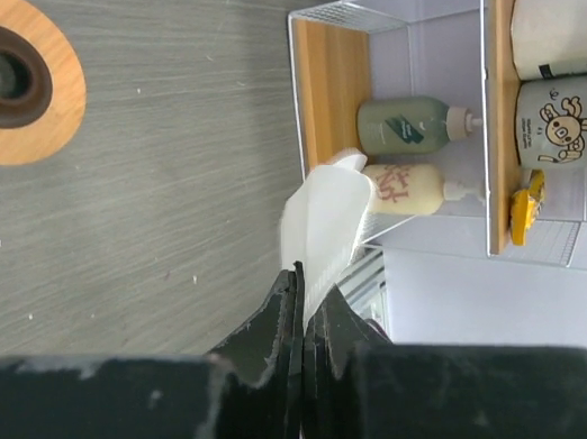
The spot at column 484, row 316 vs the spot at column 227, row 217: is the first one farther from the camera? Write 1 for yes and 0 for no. 1
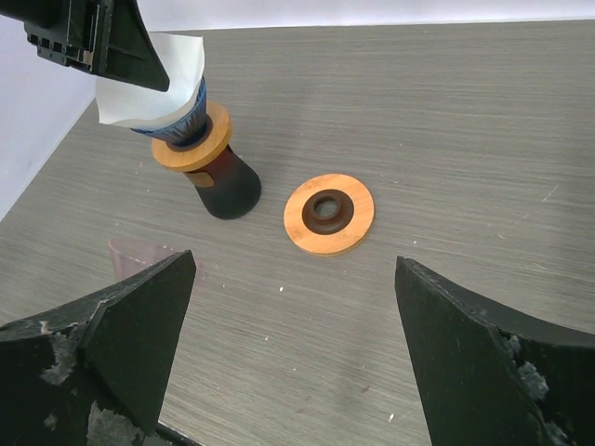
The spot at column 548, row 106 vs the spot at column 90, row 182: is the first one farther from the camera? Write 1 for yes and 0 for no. 0
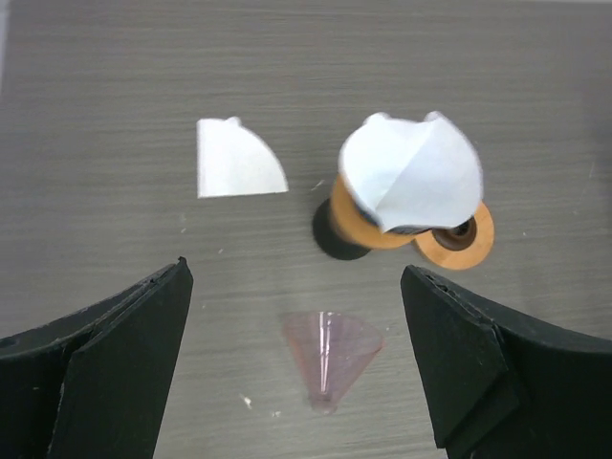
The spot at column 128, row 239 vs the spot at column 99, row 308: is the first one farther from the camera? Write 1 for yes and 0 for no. 1
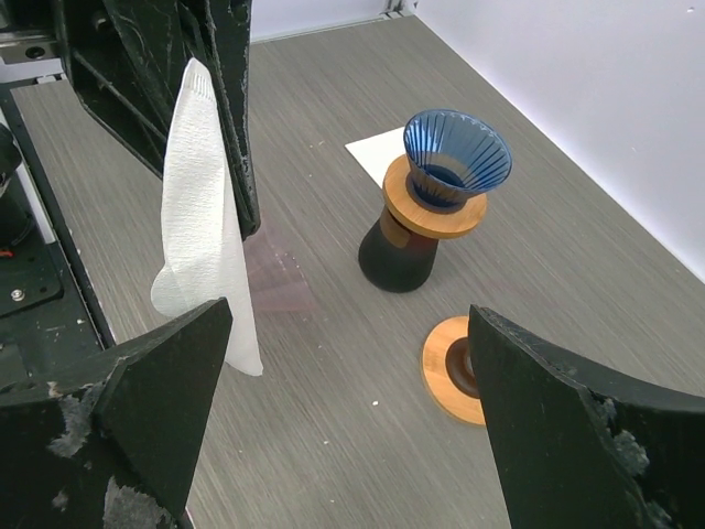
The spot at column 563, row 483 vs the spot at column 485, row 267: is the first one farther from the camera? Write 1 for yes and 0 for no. 0
